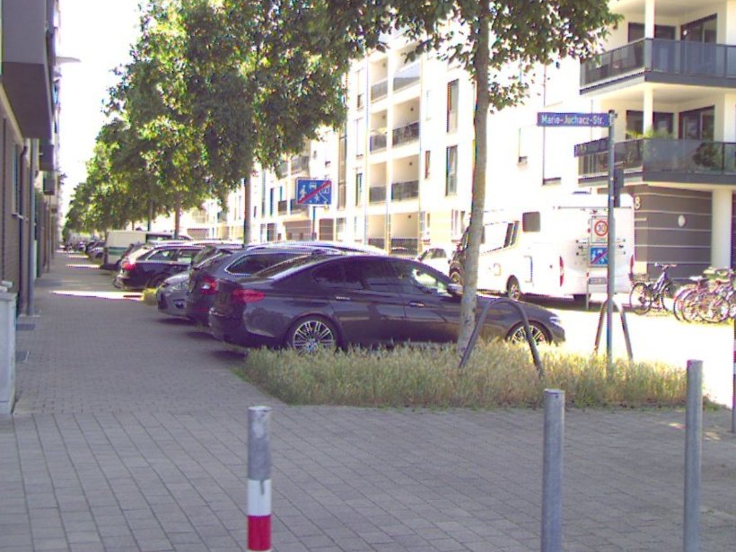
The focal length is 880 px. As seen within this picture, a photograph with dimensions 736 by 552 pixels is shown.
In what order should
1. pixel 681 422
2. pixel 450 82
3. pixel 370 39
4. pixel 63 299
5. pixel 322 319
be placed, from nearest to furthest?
1. pixel 681 422
2. pixel 370 39
3. pixel 322 319
4. pixel 63 299
5. pixel 450 82

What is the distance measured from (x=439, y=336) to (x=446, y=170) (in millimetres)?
32049

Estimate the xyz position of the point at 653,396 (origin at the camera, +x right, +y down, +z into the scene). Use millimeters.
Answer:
(2875, 1168, 9341)

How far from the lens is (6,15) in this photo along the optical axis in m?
8.83

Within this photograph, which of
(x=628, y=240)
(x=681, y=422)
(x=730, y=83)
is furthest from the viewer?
(x=730, y=83)

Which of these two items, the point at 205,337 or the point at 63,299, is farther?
the point at 63,299

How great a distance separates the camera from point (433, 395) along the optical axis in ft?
27.8

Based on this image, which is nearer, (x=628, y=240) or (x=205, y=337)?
(x=205, y=337)

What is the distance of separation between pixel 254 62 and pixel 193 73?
1.52m

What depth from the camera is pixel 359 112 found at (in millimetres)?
52378

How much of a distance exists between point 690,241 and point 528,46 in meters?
21.3

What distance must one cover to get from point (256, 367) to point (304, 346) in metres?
0.97

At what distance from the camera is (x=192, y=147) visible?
22.3 metres

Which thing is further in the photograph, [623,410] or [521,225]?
[521,225]

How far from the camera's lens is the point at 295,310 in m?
10.8

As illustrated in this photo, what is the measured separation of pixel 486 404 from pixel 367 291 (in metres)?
3.26

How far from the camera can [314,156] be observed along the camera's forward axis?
61167 mm

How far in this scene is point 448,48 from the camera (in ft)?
32.9

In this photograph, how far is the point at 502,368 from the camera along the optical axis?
30.2ft

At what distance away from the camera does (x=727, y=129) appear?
2904 centimetres

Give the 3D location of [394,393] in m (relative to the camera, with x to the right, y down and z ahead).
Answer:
(0.24, 1.08, 8.54)

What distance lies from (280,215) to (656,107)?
4285 centimetres

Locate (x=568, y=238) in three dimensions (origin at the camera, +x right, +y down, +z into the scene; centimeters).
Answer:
(498, -92, 2275)
